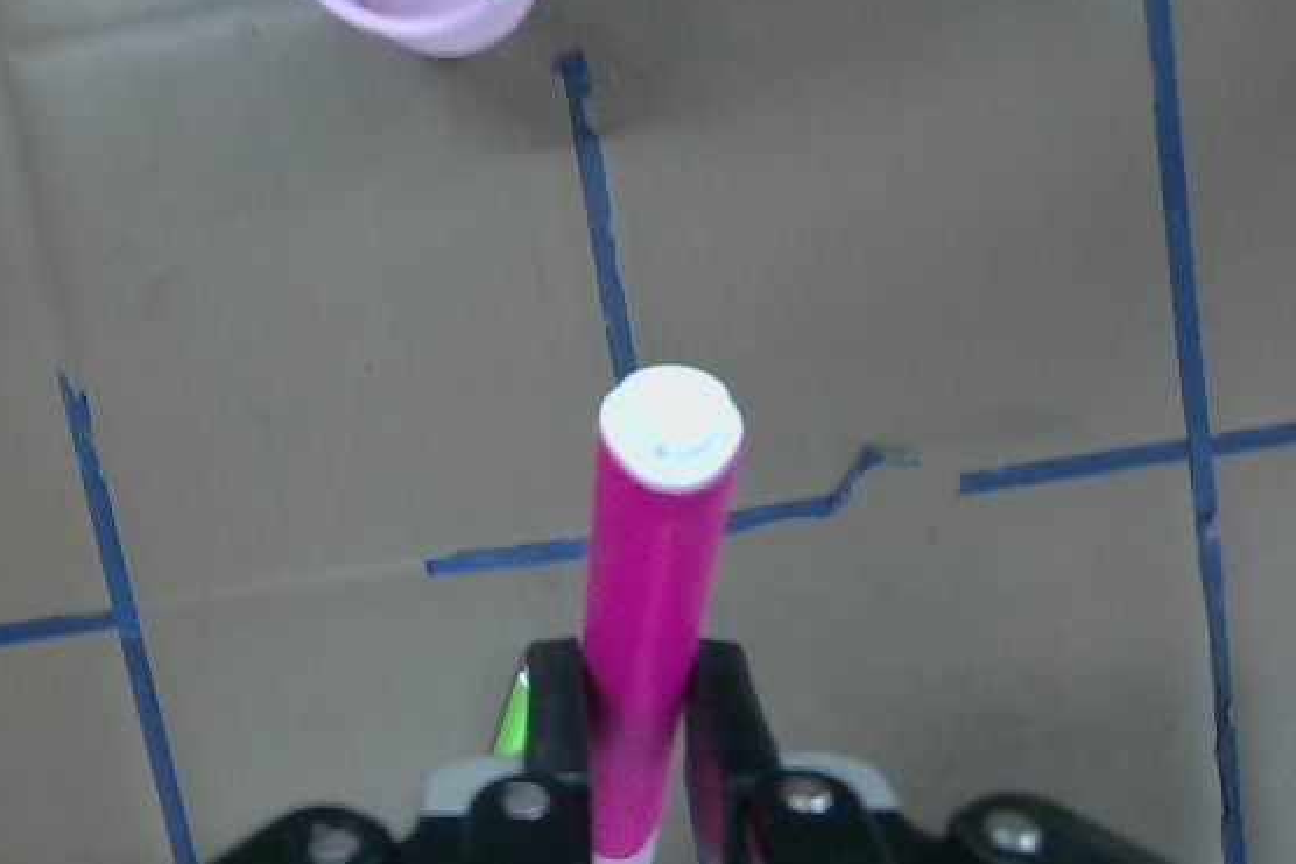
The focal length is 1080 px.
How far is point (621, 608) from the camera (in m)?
0.13
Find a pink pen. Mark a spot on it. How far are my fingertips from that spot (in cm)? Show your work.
Where the fingertips would meet: at (636, 719), depth ≈ 16.0 cm
Pink pen: at (672, 425), depth ≈ 11.3 cm
Ahead = object depth - fingertip depth = 11.3 - 16.0 = -4.7 cm
Right of the fingertips ≈ 0.1 cm
Down from the fingertips ≈ -4.8 cm
Straight-line distance = √(ahead² + right² + down²) = √((-4.7)² + 0.1² + (-4.8)²) = 6.7 cm
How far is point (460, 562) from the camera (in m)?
0.48
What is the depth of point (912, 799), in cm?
48.9
